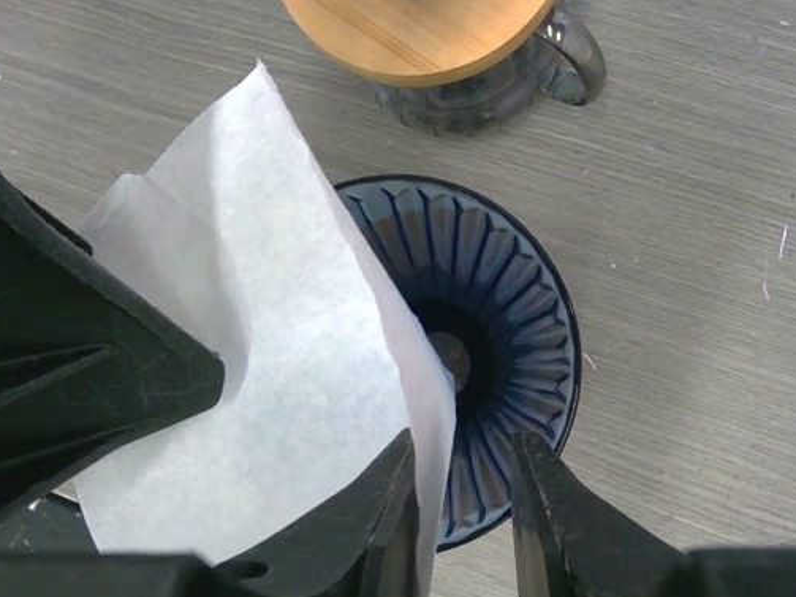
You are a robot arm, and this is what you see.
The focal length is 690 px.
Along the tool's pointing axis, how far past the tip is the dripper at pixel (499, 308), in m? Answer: 0.053 m.
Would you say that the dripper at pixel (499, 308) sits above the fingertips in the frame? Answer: Yes.
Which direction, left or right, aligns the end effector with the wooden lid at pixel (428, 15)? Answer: Left.
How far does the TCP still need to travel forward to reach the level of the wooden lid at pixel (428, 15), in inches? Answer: 7.3 in.
